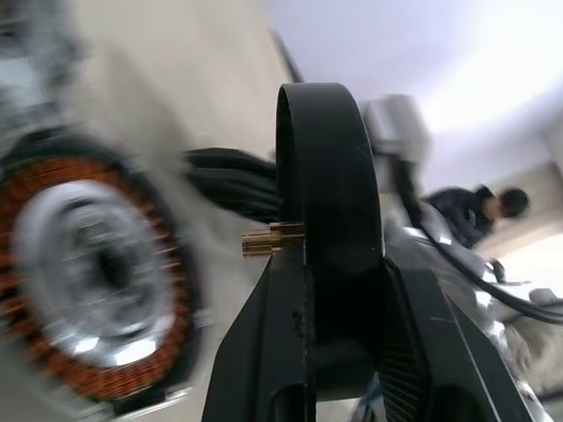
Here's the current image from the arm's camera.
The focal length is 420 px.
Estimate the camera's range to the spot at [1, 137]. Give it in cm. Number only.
11.4
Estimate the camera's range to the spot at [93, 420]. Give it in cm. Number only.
11.8
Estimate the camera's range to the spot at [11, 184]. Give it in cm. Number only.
11.5
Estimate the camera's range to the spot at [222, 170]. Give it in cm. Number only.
25.1
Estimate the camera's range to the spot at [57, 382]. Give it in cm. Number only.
11.0
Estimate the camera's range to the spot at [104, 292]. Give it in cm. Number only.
12.7
